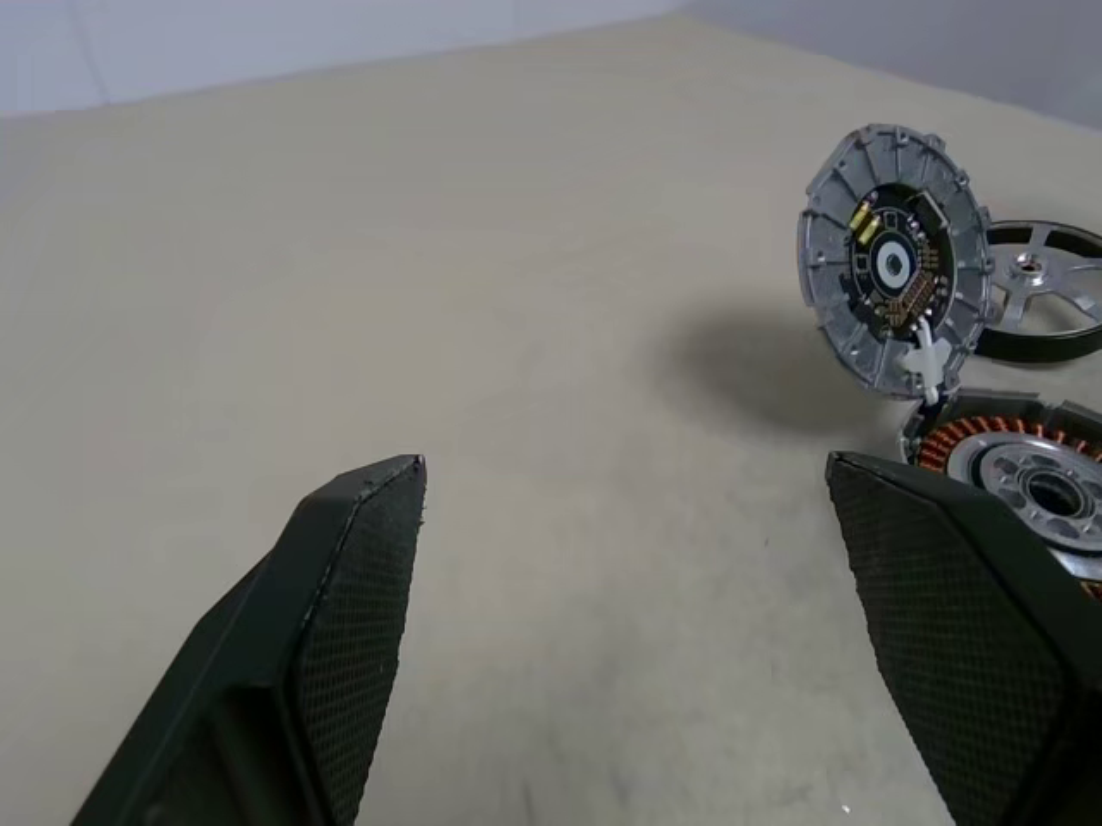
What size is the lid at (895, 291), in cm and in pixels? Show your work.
True span ≈ 9.0 cm
Opposite edges: (895, 126), (895, 396)
Apparent span = 396 − 126 = 270 px
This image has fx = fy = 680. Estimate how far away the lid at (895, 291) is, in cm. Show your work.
Depth = focal length × true span ÷ apparent span = 680 × 9.0 ÷ 270 = 22.7 cm
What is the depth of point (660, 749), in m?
0.170
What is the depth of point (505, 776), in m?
0.162
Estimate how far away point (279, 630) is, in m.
0.061
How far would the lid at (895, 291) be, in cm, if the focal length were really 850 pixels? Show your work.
Depth = focal length × true span ÷ apparent span = 850 × 9.0 ÷ 270 = 28.3 cm
